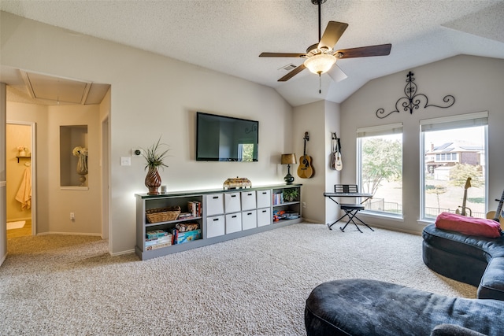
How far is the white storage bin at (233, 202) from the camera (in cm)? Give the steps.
Edges: (232, 193), (232, 212)
Real size ≈ 31.7 cm
Size in the image = 212 − 193 = 19 px
Focal length ≈ 230 px
Depth = focal length × real size ÷ size in the image = 230 × 31.7 ÷ 19 = 383.7 cm
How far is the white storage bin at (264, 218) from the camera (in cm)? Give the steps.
Edges: (263, 208), (263, 226)
Real size ≈ 32.2 cm
Size in the image = 226 − 208 = 18 px
Depth = focal length × real size ÷ size in the image = 230 × 32.2 ÷ 18 = 411.4 cm
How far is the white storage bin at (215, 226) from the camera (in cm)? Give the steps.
Edges: (215, 216), (215, 237)
Real size ≈ 32.1 cm
Size in the image = 237 − 216 = 21 px
Depth = focal length × real size ÷ size in the image = 230 × 32.1 ÷ 21 = 351.6 cm
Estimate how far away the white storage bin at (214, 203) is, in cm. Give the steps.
Edges: (214, 194), (214, 215)
Real size ≈ 32.5 cm
Size in the image = 215 − 194 = 21 px
Depth = focal length × real size ÷ size in the image = 230 × 32.5 ÷ 21 = 356.0 cm
